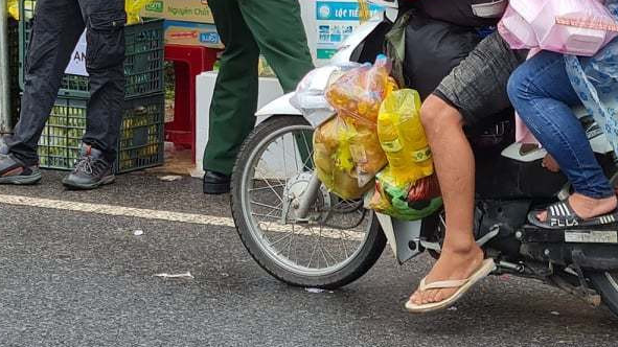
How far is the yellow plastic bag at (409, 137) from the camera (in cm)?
497.3
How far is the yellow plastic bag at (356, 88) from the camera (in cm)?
505.5
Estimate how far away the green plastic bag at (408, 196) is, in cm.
502.7
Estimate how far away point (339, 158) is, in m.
5.148
